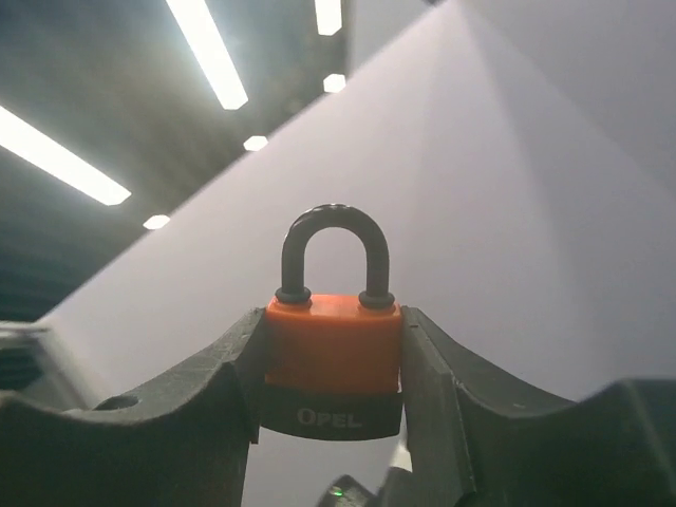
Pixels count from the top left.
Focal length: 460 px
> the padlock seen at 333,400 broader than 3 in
No.
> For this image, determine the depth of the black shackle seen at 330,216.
5.5 in.
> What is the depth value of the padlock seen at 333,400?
5.1 in.
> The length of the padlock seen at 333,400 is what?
2.7 in.
